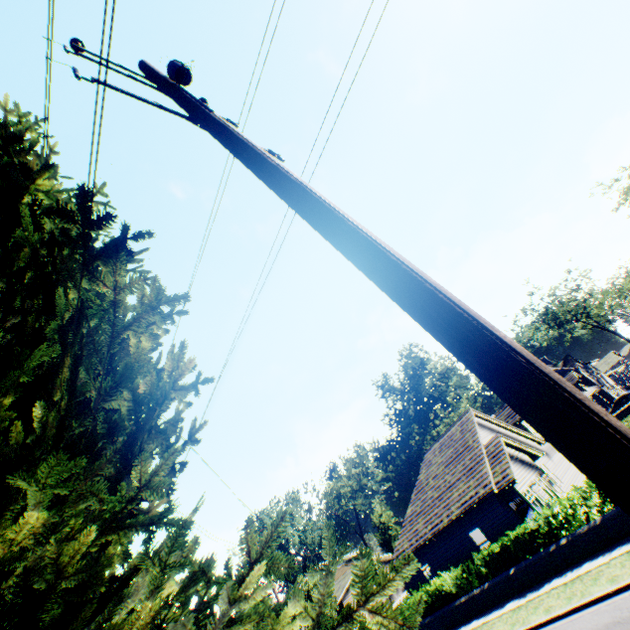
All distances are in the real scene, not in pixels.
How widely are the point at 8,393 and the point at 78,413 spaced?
2.40 feet

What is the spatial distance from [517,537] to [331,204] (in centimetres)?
1928

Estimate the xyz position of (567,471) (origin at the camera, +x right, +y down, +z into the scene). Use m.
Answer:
(18.72, 11.53, 23.62)

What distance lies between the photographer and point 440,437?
25434mm

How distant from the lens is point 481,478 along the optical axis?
1892 centimetres

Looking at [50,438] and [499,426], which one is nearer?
[50,438]

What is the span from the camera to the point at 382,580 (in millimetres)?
1316

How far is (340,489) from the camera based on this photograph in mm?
75912

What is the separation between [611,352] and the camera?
71837mm

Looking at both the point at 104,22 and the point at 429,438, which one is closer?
the point at 104,22

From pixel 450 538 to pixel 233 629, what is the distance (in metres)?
23.8

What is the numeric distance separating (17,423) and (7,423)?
50 millimetres

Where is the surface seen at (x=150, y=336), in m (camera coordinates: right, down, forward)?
(-1.26, 0.16, 2.43)

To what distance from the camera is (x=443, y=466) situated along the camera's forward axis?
2306 cm

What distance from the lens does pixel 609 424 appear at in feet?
3.37

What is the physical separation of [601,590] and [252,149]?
50.5 ft

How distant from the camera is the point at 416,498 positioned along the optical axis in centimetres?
2412

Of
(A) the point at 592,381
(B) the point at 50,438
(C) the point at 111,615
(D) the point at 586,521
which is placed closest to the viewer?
(C) the point at 111,615

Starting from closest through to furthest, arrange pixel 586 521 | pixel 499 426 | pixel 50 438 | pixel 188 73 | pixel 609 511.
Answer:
pixel 50 438
pixel 188 73
pixel 609 511
pixel 586 521
pixel 499 426

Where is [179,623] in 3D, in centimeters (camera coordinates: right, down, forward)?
(-63, 144, 149)

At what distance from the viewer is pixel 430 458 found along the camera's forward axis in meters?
25.2

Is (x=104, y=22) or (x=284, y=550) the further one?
(x=284, y=550)

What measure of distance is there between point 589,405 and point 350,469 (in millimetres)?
82028
